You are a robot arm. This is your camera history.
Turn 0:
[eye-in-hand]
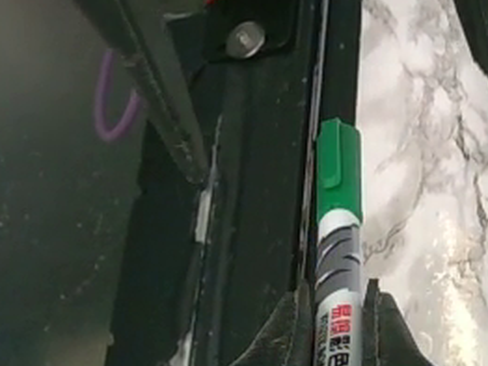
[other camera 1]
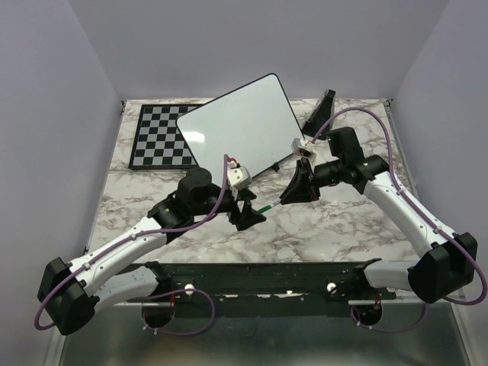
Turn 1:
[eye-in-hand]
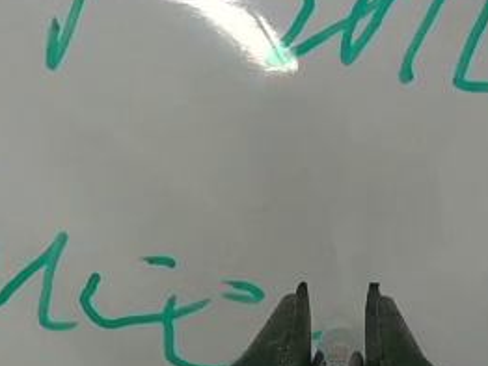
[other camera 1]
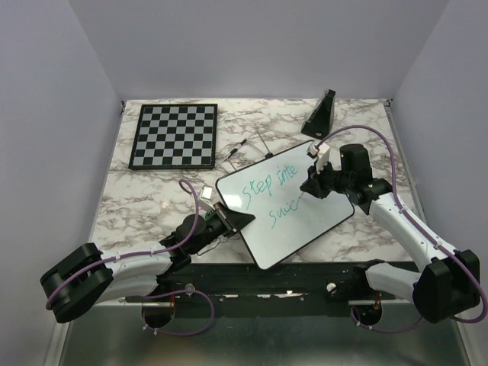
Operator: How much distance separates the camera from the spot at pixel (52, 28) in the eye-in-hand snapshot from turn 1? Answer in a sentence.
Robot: I'd estimate 19.4 cm.
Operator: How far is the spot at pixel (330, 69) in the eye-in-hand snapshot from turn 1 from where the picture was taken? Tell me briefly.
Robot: Somewhere near 18.4 cm.
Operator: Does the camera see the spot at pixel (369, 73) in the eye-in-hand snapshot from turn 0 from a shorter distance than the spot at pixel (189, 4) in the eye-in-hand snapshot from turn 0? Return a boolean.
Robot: True
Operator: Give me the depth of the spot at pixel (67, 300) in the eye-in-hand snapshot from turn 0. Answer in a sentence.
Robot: The camera is 50.8 cm from the spot at pixel (67, 300) in the eye-in-hand snapshot from turn 0.
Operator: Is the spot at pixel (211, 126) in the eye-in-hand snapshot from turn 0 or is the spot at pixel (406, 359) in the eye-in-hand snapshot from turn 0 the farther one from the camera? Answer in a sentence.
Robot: The spot at pixel (211, 126) in the eye-in-hand snapshot from turn 0 sits farther back.
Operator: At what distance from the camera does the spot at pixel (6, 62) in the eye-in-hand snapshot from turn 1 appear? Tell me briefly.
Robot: Estimated at 19.7 cm.
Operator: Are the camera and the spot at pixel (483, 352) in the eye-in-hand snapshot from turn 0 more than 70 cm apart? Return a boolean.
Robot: False
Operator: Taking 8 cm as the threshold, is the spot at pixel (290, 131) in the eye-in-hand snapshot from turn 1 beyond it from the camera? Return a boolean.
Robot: True
